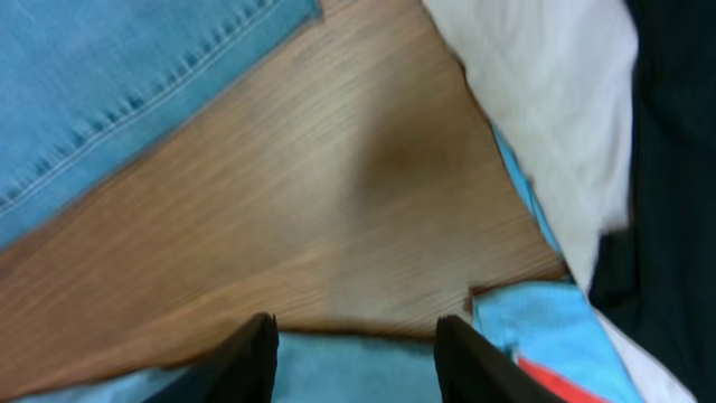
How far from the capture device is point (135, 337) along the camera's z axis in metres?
0.295

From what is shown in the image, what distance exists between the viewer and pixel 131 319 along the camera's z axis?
290 millimetres

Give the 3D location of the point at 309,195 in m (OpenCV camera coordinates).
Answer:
(-0.032, -0.003, 0.255)

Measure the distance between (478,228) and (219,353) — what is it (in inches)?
8.58

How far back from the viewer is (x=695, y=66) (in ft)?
0.600

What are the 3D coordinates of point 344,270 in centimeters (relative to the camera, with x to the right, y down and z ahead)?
(-0.8, 5.2, 26.9)

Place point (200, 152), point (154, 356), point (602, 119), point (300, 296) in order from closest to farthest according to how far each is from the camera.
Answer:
point (602, 119) < point (200, 152) < point (300, 296) < point (154, 356)

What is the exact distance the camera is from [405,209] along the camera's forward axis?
25.4 centimetres

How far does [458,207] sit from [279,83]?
14.7 centimetres

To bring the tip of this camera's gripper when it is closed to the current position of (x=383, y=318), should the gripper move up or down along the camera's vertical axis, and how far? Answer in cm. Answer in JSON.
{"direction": "down", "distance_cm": 5.6}

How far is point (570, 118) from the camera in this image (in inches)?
8.45

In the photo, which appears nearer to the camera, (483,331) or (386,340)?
(483,331)

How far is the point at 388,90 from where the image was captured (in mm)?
234

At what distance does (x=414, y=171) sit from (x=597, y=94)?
4.55 inches

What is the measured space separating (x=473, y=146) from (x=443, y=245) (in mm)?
73

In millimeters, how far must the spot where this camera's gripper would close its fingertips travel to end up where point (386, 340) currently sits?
203

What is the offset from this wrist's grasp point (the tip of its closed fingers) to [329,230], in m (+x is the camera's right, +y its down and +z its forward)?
(-0.018, -0.013, 0.167)

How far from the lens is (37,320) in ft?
0.969

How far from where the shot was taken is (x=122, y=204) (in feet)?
0.868

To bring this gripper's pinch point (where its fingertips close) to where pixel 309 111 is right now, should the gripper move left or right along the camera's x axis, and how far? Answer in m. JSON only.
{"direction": "left", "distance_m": 0.030}

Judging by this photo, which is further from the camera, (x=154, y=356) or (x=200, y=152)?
(x=154, y=356)

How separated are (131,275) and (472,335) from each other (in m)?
0.285

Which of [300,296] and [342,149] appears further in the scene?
[300,296]

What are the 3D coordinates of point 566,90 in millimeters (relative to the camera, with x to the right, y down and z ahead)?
(124, -64, 211)

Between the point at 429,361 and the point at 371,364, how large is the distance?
4.4 cm

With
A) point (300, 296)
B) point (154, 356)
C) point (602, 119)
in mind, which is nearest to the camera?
point (602, 119)

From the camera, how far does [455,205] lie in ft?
0.826
